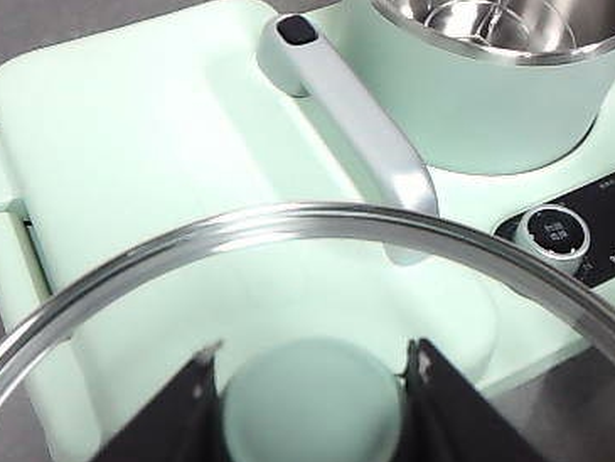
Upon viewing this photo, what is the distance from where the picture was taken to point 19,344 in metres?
0.17

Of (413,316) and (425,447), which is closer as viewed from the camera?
(425,447)

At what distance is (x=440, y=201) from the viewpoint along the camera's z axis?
1.284ft

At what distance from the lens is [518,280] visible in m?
0.18

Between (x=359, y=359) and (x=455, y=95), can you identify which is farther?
(x=455, y=95)

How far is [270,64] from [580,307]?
258 mm

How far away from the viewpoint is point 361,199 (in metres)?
0.35

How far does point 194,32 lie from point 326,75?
11.0cm

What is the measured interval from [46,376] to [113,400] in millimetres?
32

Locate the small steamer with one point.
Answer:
[497, 36]

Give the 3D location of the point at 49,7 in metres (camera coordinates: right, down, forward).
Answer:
(-0.189, -0.164, 0.556)

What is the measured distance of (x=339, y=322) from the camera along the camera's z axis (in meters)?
0.31

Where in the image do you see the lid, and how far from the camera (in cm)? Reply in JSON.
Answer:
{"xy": [100, 341], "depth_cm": 31.2}

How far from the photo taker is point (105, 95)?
1.287 feet

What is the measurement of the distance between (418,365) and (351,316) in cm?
20.5

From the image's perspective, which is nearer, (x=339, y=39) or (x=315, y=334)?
(x=315, y=334)

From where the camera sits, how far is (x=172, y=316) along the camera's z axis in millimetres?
314

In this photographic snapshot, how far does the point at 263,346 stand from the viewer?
294mm

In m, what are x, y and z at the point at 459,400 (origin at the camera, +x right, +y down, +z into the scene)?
(0.020, 0.022, 0.100)
